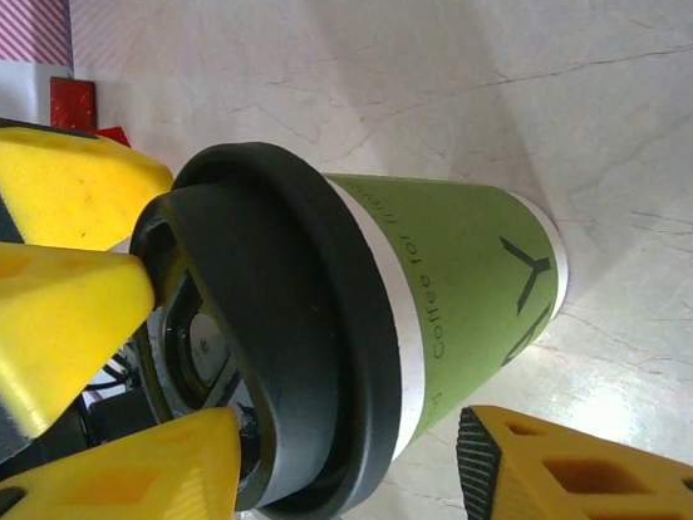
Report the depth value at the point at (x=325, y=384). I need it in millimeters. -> 88 millimeters
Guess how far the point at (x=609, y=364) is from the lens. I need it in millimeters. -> 171 millimeters
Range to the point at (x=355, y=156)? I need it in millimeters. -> 244 millimeters
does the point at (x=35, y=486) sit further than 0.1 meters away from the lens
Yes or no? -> no
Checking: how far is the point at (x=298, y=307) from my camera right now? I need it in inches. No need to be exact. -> 3 inches
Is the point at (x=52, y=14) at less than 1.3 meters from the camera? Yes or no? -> yes
